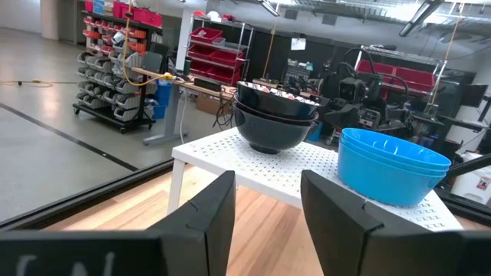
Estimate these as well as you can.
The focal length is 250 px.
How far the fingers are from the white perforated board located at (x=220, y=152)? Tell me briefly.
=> The fingertips are 20.3 centimetres from the white perforated board.
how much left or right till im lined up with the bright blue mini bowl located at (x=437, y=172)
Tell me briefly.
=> It's 17.8 centimetres right.
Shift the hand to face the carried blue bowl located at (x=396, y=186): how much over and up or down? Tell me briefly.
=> The offset is 14.3 centimetres right and 7.7 centimetres down.
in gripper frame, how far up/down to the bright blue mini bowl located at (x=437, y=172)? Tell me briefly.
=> The gripper should go 5.8 centimetres down.
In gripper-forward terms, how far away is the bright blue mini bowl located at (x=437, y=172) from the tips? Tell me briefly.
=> Approximately 12.3 centimetres.
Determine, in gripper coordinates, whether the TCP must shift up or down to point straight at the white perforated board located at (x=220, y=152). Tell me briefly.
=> It's down.
